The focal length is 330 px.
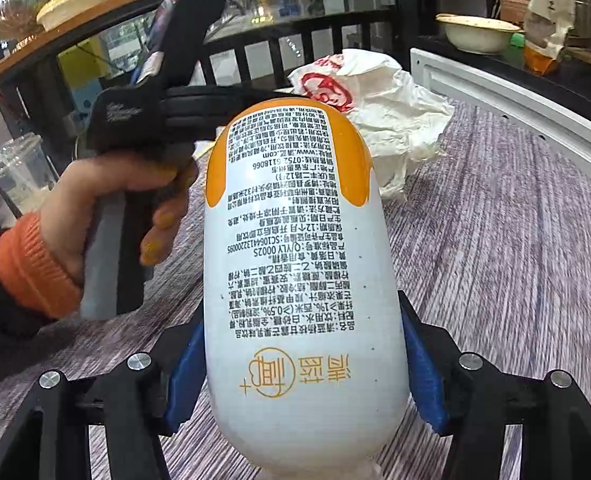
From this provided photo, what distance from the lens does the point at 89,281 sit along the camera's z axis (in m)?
0.164

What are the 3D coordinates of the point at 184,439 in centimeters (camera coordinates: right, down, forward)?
(-6.8, 12.3, 16.6)

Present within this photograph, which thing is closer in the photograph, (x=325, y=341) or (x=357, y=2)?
(x=325, y=341)

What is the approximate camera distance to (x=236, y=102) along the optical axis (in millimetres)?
142

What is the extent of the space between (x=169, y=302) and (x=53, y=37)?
66.9cm

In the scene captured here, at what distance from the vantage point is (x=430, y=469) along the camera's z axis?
0.430 ft

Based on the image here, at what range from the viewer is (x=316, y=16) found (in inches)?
44.39

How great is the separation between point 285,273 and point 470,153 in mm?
337

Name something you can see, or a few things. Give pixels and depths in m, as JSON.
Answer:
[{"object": "white bottle", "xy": [301, 245], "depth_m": 0.078}]

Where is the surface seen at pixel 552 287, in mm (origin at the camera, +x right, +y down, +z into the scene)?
(189, 39, 187)

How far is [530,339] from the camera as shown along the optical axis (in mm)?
166

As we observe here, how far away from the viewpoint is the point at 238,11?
105.5cm

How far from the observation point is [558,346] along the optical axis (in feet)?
0.510

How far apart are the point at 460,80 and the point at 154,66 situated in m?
0.686

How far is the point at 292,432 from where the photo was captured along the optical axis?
0.208 ft

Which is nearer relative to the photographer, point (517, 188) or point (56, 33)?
point (517, 188)

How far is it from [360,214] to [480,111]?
0.439m

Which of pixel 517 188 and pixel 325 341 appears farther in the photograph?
pixel 517 188
